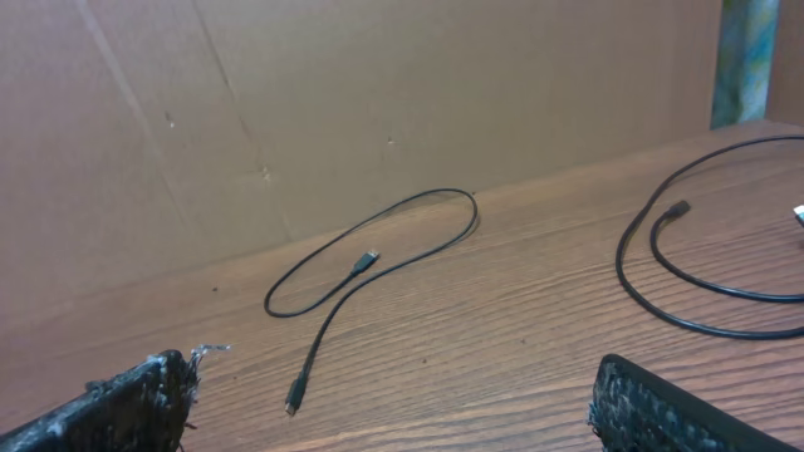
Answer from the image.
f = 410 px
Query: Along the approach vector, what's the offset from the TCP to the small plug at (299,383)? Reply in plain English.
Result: Close to 19.6 cm.
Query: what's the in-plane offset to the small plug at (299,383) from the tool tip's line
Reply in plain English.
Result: The move is 8.9 cm left and 20.7 cm down.
